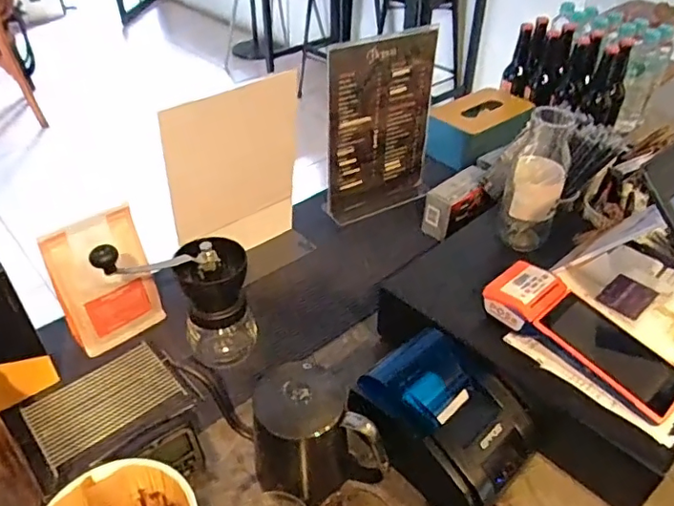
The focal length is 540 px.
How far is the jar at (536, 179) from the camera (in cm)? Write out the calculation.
Edge pixels: (558, 107), (514, 250)
Real size ≈ 20.1 cm
Size in pixels = sqrt((558 - 514)^2 + (250 - 107)^2) = 150 px
Distance = focal length * real size / size in pixels = 540 * 20.1 / 150 = 72.4 cm
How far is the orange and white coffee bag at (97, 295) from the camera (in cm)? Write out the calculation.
Edge pixels: (80, 220), (126, 341)
Real size ≈ 17.1 cm
Size in pixels = sqrt((126 - 80)^2 + (341 - 220)^2) = 129 px
Distance = focal length * real size / size in pixels = 540 * 17.1 / 129 = 71.6 cm
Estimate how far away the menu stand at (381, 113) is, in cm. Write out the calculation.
Edge pixels: (380, 35), (378, 213)
Real size ≈ 29.7 cm
Size in pixels = sqrt((380 - 378)^2 + (213 - 35)^2) = 178 px
Distance = focal length * real size / size in pixels = 540 * 29.7 / 178 = 90.1 cm
